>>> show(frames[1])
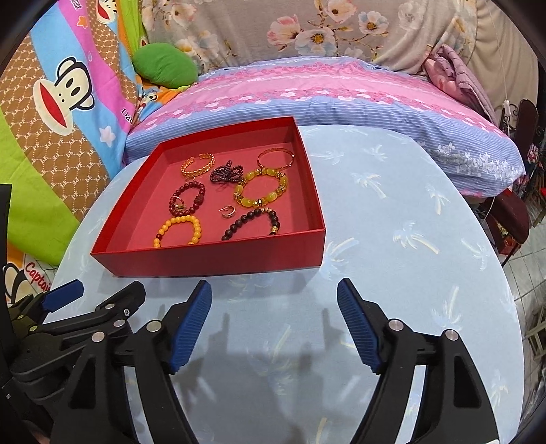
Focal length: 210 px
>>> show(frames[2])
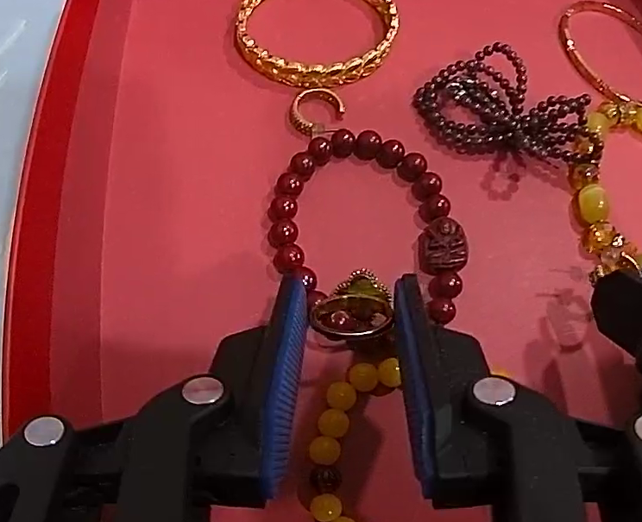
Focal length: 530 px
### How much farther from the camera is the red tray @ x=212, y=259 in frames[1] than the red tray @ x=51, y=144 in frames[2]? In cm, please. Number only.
5.6

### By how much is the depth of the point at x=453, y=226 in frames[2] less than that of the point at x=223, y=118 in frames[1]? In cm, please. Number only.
26.1

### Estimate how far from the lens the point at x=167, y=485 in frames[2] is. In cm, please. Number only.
6.6

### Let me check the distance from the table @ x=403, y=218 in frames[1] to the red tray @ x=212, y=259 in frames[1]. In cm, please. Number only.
20.2

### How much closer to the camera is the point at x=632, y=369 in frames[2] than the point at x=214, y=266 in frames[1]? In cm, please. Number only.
3.9

